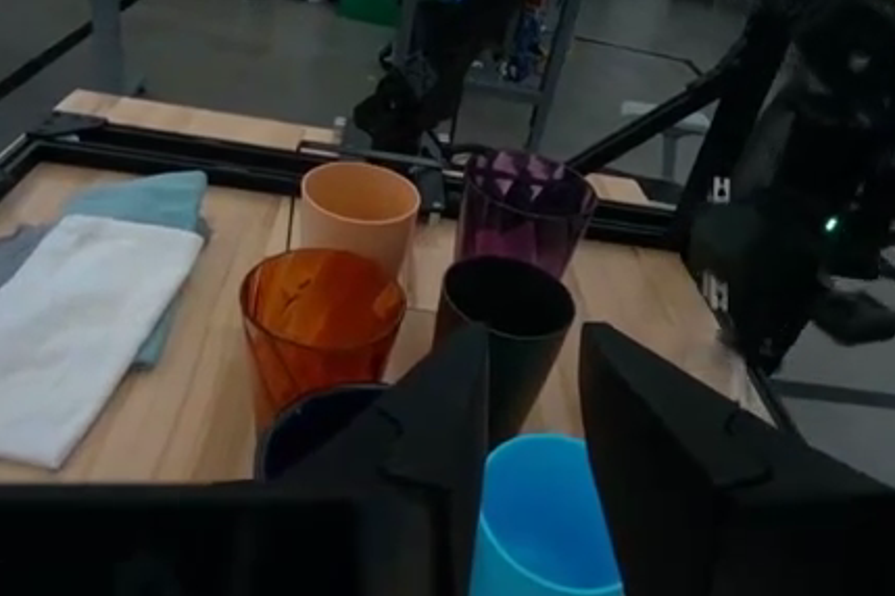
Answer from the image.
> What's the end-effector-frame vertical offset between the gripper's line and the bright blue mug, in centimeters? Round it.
Down by 21 cm
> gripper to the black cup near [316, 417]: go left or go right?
Left
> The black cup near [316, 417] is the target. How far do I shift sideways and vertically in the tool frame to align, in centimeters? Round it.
Left by 10 cm, down by 14 cm
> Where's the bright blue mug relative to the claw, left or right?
Right
